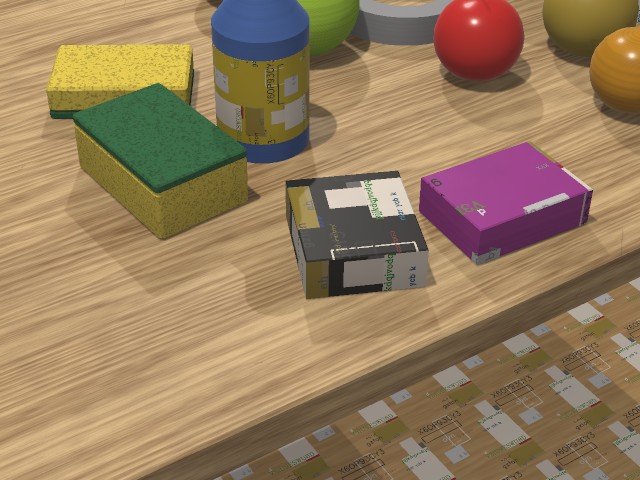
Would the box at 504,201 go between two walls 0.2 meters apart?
yes
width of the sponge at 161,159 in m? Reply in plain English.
The true width of the sponge at 161,159 is 0.075 meters.
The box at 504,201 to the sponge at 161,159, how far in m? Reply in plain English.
The distance from the box at 504,201 to the sponge at 161,159 is 0.208 meters.
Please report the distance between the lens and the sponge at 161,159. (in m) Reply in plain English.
The scene depth at the sponge at 161,159 is 0.711 meters.
